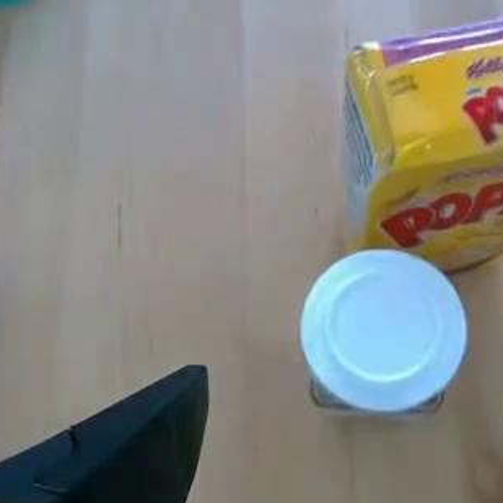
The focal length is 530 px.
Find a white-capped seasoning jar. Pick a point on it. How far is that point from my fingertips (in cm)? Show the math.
Where the fingertips would meet: pixel (357, 390), depth ≈ 11.0 cm
White-capped seasoning jar: pixel (384, 328), depth ≈ 14.2 cm
Forward = object depth − fingertip depth = 14.2 − 11.0 = 3.2 cm
Right of the fingertips ≈ 1.0 cm
Down from the fingertips ≈ -1.1 cm
Distance = √(forward² + right² + down²) = √(3.2² + 1.0² + (-1.1)²) = 3.5 cm
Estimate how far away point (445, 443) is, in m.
0.235
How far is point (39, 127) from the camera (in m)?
0.291
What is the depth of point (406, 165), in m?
0.138
